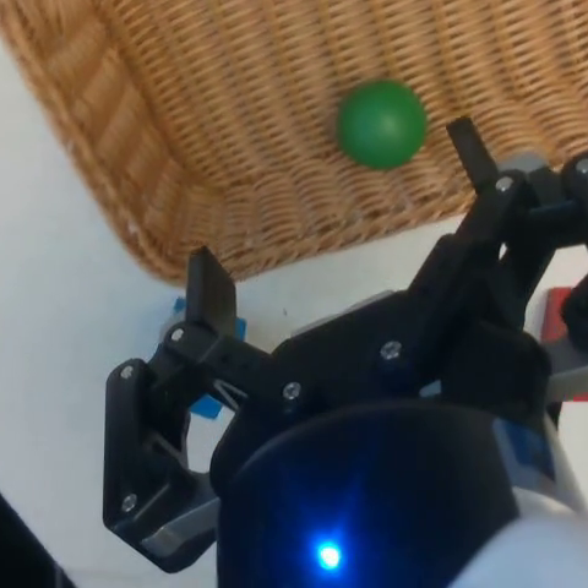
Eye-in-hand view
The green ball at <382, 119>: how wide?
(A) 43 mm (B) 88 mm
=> (A) 43 mm
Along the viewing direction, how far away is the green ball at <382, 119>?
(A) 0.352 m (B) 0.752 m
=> (A) 0.352 m
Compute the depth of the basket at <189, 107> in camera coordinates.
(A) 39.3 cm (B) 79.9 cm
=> (A) 39.3 cm
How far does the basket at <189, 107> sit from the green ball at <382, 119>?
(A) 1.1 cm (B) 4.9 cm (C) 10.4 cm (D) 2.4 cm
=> (C) 10.4 cm
